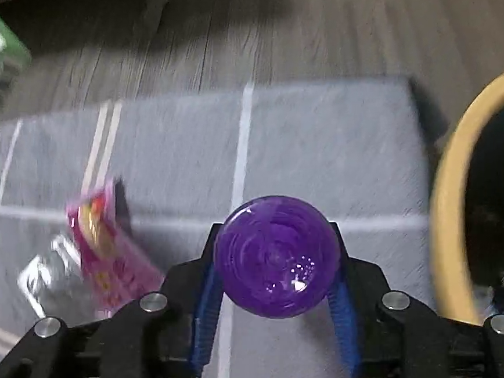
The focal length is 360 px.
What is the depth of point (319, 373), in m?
0.185
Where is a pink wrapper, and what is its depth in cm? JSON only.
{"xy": [119, 273], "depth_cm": 21.1}
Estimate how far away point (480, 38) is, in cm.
55.0
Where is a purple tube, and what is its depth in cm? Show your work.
Location: (277, 250)
Endpoints: (221, 228), (332, 284)
Span in pixels = sqrt((332 - 221)^2 + (284 - 228)^2) = 124 px
True span ≈ 3.4 cm
Depth = focal length * true span / span in pixels = 360 * 3.4 / 124 = 9.9 cm
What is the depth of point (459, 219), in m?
0.179
